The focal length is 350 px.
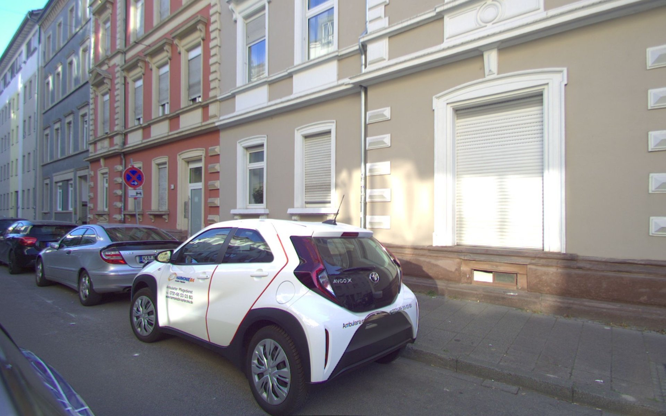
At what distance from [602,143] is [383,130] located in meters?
3.51

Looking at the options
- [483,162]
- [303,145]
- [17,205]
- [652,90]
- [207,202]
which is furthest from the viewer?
[17,205]

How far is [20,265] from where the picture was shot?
29.4 ft

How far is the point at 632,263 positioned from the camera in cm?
454

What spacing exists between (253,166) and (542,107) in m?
7.29

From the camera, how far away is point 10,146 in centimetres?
3108

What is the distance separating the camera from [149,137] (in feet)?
46.1

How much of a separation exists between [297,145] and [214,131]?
381cm

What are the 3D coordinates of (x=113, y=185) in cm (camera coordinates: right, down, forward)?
(-978, -92, 1581)

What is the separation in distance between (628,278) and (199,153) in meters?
11.2

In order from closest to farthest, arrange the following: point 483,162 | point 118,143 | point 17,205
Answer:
point 483,162, point 118,143, point 17,205

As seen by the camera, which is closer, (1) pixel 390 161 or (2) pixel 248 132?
(1) pixel 390 161

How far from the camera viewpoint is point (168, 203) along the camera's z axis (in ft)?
42.3

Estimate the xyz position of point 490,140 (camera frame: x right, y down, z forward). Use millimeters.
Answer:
(2794, -1096, 5933)

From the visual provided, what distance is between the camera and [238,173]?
10237 mm

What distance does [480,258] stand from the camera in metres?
5.68

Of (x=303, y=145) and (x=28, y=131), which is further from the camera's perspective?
(x=28, y=131)

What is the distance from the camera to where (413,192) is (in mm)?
6552

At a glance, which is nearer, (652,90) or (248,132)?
(652,90)

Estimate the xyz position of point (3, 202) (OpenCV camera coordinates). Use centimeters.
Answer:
(-3108, -39, 3316)

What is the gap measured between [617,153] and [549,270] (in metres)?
1.79

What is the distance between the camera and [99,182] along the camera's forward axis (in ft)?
55.7

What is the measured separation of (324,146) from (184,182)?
255 inches
